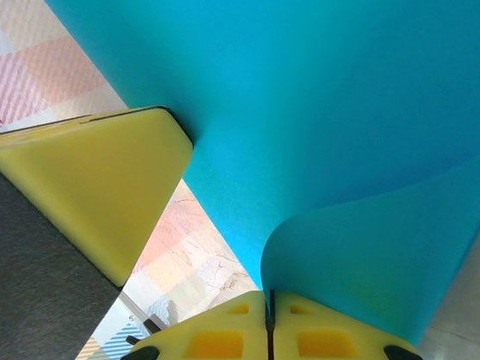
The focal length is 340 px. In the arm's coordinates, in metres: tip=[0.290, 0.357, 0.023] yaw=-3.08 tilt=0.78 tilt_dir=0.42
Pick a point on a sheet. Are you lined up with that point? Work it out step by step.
Sheet: pixel (338, 101)
Going straight down, the gripper lands at: (297, 281)
Offset right in the picture ≈ 0.007 m
Offset up in the picture ≈ 0.061 m
Picture right, in the arm's axes = (cos(yaw), sin(yaw)) = (cos(-3.08), sin(-3.08)) = (-0.998, -0.062)
Picture up, in the arm's axes = (-sin(yaw), cos(yaw)) = (0.062, -0.998)
Move = offset right × picture right + offset up × picture up = 0.007 × (-0.998, -0.062) + 0.061 × (0.062, -0.998) = (-0.003, -0.061) m
Target = tip + move = (0.290, 0.357) + (-0.003, -0.061) = (0.287, 0.296) m
Distance to move = √((-0.003)² + (-0.061)²) = 0.061 m
Lined up (within 0.02 m)? 0.061 ≥ 0.02, so no
